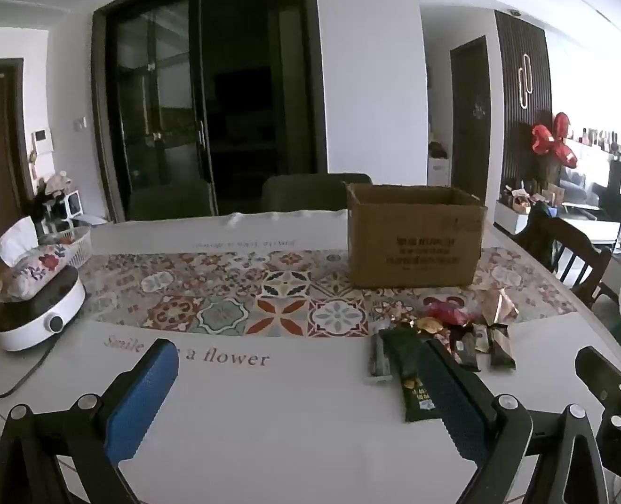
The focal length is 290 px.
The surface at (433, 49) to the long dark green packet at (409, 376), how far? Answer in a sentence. The 3D distance between the surface at (433, 49) and the long dark green packet at (409, 376) comes to 441.2 cm.
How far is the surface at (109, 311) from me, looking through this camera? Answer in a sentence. The surface at (109, 311) has a depth from the camera of 44.0 cm.
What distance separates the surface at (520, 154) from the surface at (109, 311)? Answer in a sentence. The Euclidean distance from the surface at (520, 154) to the surface at (109, 311) measures 312.2 cm.
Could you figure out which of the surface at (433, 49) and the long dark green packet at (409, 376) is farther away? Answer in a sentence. Of the surface at (433, 49) and the long dark green packet at (409, 376), the one with the larger depth is the surface at (433, 49).
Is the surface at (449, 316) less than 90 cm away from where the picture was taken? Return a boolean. True
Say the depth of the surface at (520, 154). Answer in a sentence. The range from the camera to the surface at (520, 154) is 213.4 cm.
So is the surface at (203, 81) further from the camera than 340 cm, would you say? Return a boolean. False
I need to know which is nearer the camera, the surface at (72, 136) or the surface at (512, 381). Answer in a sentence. Looking at the surface at (72, 136) and the surface at (512, 381), what sits nearer the lens is the surface at (512, 381).
